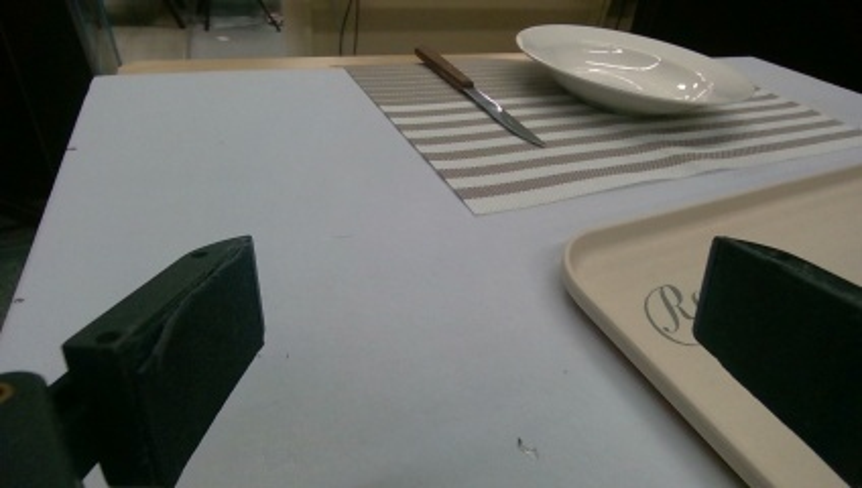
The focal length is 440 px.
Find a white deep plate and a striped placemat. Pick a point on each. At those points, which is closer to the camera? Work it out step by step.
White deep plate: pixel (633, 74), depth ≈ 45.5 cm
Striped placemat: pixel (608, 151), depth ≈ 32.6 cm
Comparison: 32.6 < 45.5
Closer: striped placemat
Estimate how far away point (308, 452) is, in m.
0.134
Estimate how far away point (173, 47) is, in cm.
243.8
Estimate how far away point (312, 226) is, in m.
0.219
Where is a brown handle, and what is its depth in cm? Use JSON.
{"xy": [442, 66], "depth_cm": 41.7}
